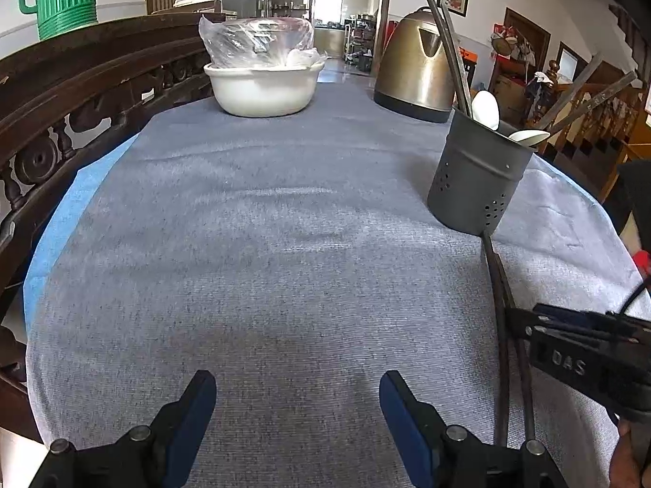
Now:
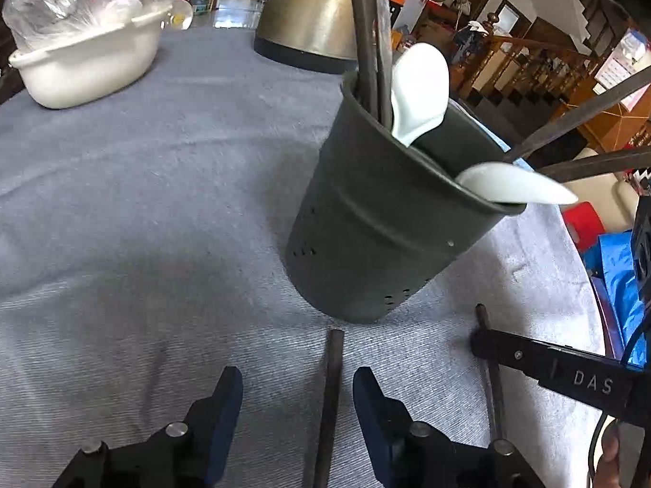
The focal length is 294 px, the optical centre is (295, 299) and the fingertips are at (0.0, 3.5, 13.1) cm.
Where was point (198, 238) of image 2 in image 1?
[375, 187]
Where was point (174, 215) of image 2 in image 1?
[358, 176]
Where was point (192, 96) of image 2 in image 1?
[344, 124]
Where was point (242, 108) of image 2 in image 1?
[381, 135]
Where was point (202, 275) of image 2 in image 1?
[382, 201]
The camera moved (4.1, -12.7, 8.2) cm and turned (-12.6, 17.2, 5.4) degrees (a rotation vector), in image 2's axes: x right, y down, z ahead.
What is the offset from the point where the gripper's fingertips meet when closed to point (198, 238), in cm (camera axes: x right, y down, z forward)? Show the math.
Same point in image 1: (375, 187)
Lens distortion: too large to triangulate
Depth by eye ~ 14.8 cm
Right of the camera ~ -5.1 cm
Down from the camera ~ -3.3 cm
Offset = (right, down, depth) - fingertips = (-5.1, -3.3, 14.8) - (0.0, 3.5, 13.1) = (-5.1, -6.8, 1.7) cm
Would closing now pinch that exact spot? no
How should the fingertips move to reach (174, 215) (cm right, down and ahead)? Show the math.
Same point in image 1: (358, 176)
Lens distortion: too large to triangulate
Depth by eye ~ 15.1 cm
Right of the camera ~ -6.8 cm
Down from the camera ~ -4.7 cm
Offset = (right, down, depth) - fingertips = (-6.8, -4.7, 15.1) - (0.0, 3.5, 13.1) = (-6.8, -8.2, 2.0) cm
Would closing now pinch that exact spot? no
